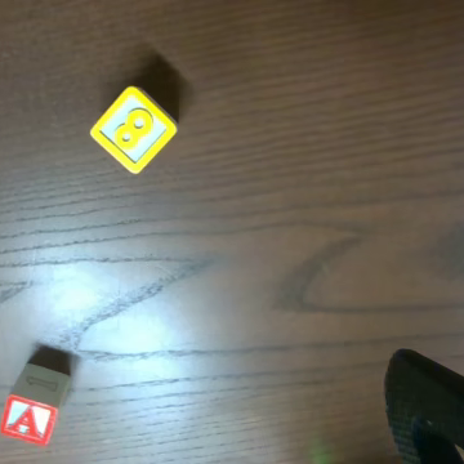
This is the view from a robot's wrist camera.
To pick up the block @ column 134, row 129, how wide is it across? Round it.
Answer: ~3 centimetres.
